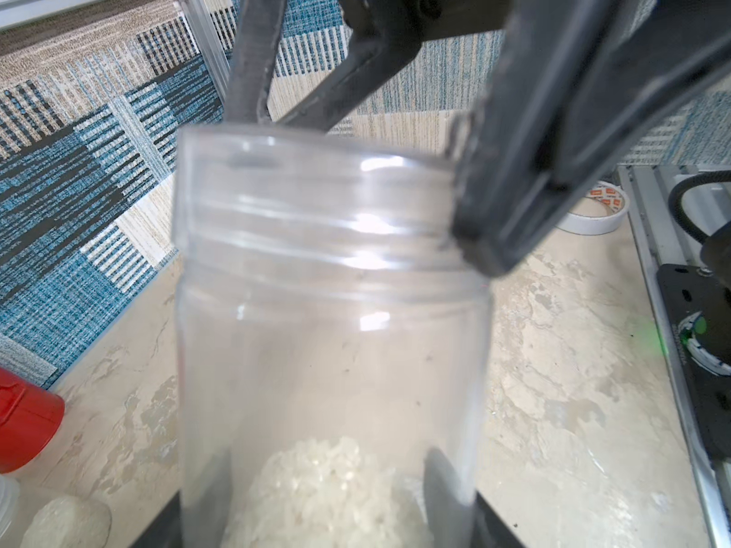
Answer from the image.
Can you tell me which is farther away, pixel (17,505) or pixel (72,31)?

Pixel (72,31).

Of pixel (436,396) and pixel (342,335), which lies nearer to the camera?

Pixel (342,335).

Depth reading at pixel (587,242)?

42.6 centimetres.

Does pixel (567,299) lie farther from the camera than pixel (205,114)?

Nope.

